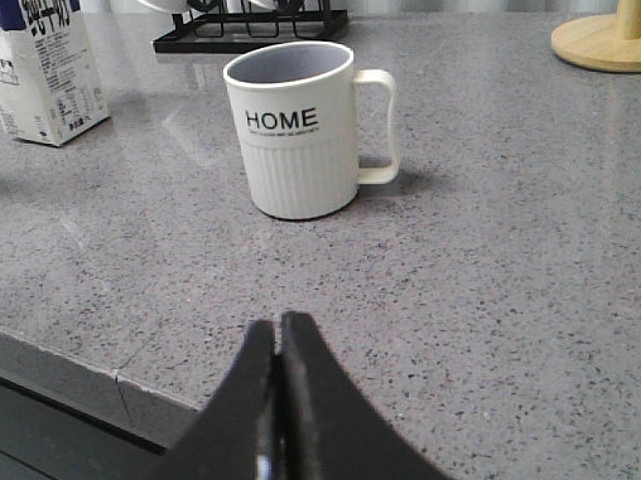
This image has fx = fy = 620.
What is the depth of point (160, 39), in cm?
82.9
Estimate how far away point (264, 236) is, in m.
0.386
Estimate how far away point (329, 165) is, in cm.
36.7
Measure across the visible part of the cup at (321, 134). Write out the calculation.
Actual size ≈ 11.0 cm
Edges: (300, 42), (339, 210)
Size in the image = sqrt((339 - 300)^2 + (210 - 42)^2) = 172 px
